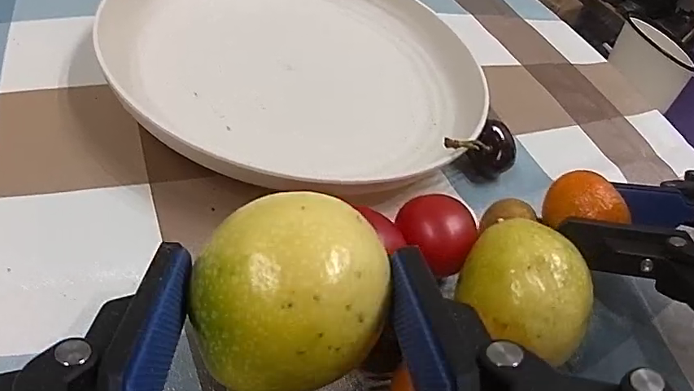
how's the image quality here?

fairly clear, a bit grainy

Planning a pinch grasp on the yellow-green apple at column 289, row 291: how wide is it?

0.05m

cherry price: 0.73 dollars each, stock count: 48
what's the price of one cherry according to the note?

each cherry costs 0.73 dollars.

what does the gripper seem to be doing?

it seems to be picking up a piece of fruit, maybe to put it on the plate.

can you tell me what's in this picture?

a gripper is around a yellow-green fruit, with other fruit and a big off-white plate on a checkered tablecloth.

